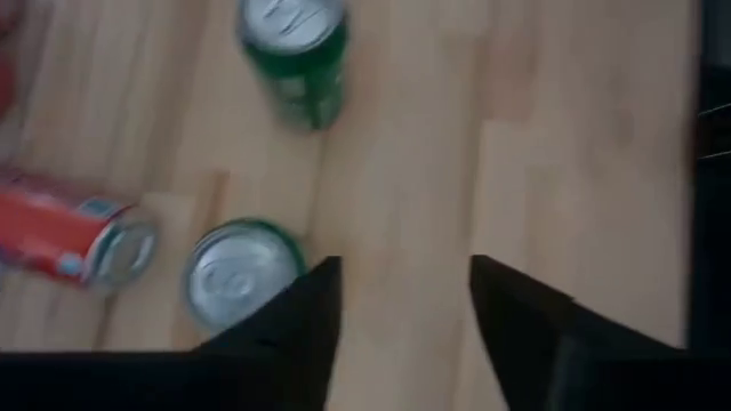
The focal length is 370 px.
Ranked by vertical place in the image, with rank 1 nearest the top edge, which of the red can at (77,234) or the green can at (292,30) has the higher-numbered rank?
The red can
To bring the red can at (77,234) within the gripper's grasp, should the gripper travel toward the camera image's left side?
Yes
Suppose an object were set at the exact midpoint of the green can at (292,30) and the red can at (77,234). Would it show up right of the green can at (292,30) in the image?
No
